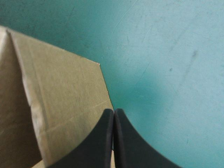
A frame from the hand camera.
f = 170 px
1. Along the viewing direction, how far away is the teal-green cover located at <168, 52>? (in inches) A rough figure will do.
approx. 10 inches
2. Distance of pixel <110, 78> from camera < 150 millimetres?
no
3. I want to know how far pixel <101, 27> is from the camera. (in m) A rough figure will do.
approx. 0.26 metres
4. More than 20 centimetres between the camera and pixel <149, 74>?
yes
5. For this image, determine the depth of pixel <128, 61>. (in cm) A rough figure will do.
approx. 26 centimetres
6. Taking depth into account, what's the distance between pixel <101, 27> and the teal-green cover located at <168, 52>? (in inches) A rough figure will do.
approx. 4 inches
